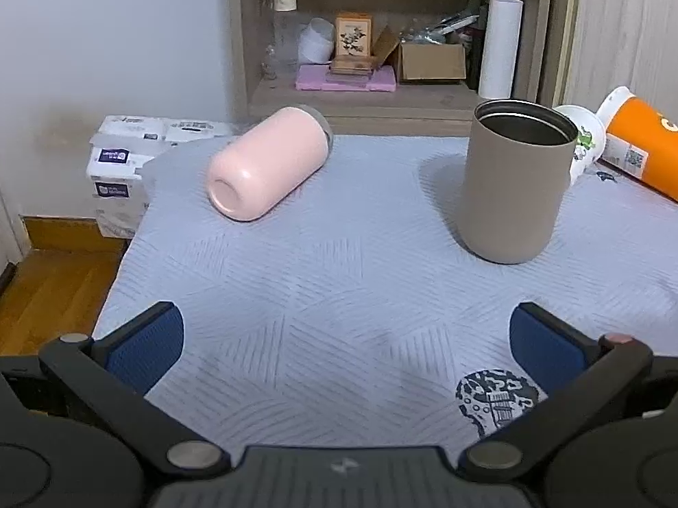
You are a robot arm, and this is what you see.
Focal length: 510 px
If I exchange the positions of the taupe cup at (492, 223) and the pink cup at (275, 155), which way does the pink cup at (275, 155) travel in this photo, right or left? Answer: right
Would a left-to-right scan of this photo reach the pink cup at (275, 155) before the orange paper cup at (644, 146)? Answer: yes
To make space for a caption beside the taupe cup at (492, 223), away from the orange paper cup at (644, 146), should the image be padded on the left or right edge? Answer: left
